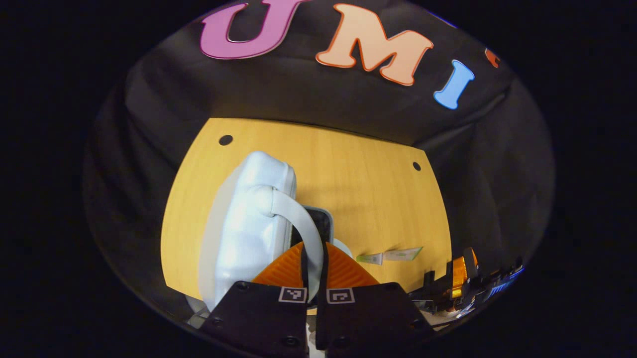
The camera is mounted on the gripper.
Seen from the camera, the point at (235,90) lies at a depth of forty-two centimetres.
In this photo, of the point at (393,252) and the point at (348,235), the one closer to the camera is the point at (393,252).
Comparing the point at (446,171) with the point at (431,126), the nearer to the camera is the point at (431,126).
